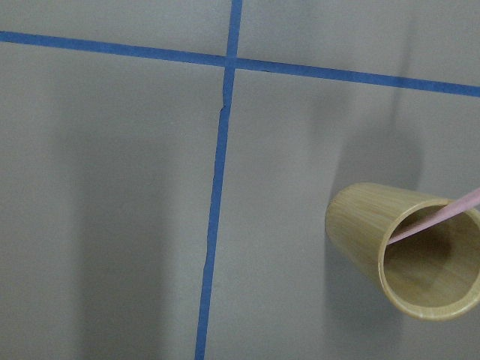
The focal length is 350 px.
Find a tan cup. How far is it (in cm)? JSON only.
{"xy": [427, 271], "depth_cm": 27.9}
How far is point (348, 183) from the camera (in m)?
0.354
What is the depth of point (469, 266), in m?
0.250
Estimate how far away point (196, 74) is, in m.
0.339
